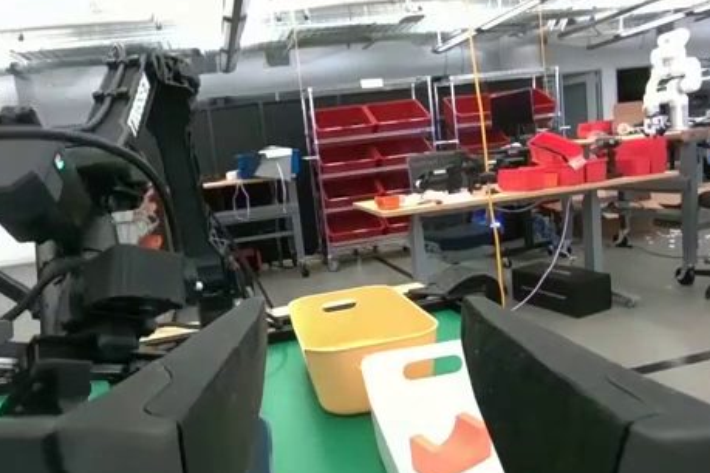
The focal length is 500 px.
Which side of the fingers is the white bin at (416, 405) on, and how far over?
Options: left by 3 in | right by 3 in
right by 3 in
Is the white bin beyond where the jaws end up after a 20 in advance along their pointing direction?
Options: Yes | No
No
What up/down adjustment of the end effector, in its own frame, centers it on the white bin?
Options: up by 9 in | down by 9 in
down by 9 in
